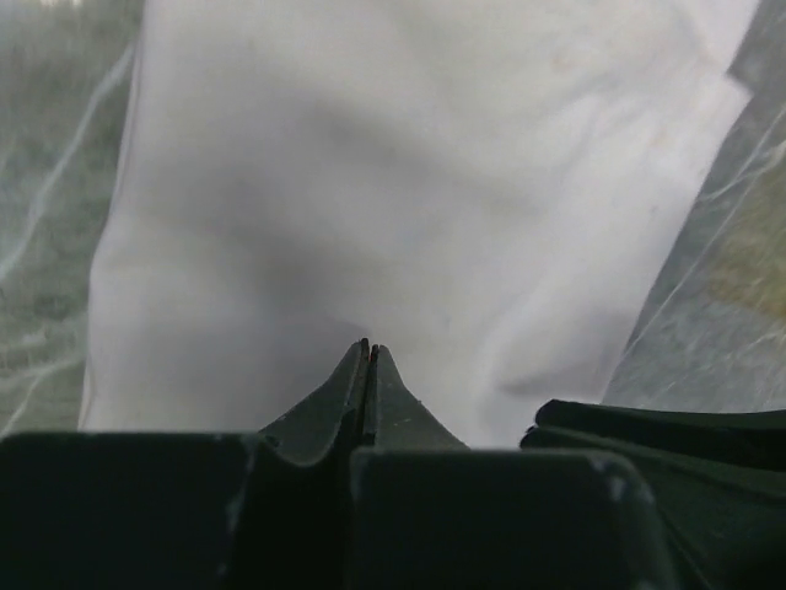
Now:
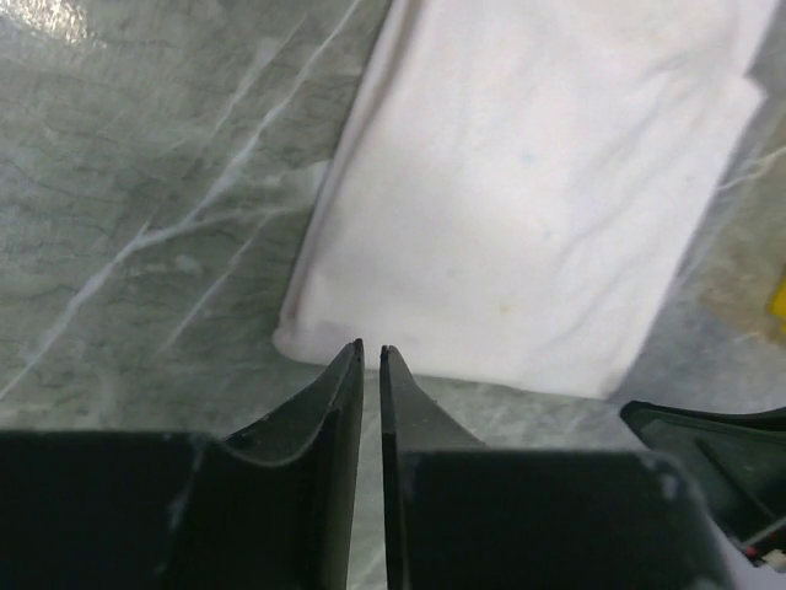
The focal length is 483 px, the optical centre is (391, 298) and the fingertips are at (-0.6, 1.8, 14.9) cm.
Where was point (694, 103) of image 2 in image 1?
[648, 124]
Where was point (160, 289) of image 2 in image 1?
out of view
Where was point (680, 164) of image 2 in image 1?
[638, 195]
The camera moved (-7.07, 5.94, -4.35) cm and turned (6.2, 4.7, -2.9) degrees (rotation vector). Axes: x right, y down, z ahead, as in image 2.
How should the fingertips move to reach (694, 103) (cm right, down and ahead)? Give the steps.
In image 1: (648, 124)
Lens distortion: small
Corrected for the turn = (648, 124) rotated by (-6.2, -4.7, 2.9) degrees = (599, 198)
Shift in x = 599 − 694 = -95 px
Pixels from centre = 599 − 391 = 208 px
Depth = (focal length × move right − pixels from centre × move ahead) ÷ shift = (483 × (-7.07) − 208 × (-4.35)) ÷ (-95) = (-3414.81 − (-904.8)) ÷ (-95) = -2510.01 ÷ (-95) = 26.4 cm
Right of the camera ≈ 16.9 cm
Down from the camera ≈ -10.7 cm
Offset = (right, down, depth) − fingertips = (16.9, -10.7, 26.4) − (-0.6, 1.8, 14.9) = (17.5, -12.5, 11.5) cm
Between the fingers? no
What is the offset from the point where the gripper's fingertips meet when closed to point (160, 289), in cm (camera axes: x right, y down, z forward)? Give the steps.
In image 1: out of view, so can't triangulate
Estimated depth ≈ 15.7 cm
Right of the camera = (x − centre x) × depth ÷ focal length = (160 − 391) × 15.7 ÷ 483 = -7.5 cm
Down from the camera = (y − centre y) × depth ÷ focal length = (289 − 298) × 15.7 ÷ 483 = -0.3 cm
Offset = (right, down, depth) − fingertips = (-7.5, -0.3, 15.7) − (-0.6, 1.8, 14.9) = (-6.9, -2.1, 0.8) cm
Between the fingers? no
